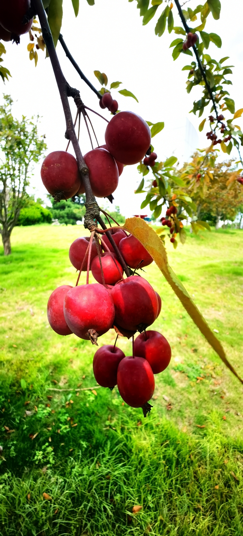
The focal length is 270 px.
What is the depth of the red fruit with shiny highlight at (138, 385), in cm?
14.7
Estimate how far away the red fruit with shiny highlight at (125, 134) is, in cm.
14.6
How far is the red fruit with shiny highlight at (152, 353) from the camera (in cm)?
15.4
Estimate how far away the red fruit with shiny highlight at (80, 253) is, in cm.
16.5
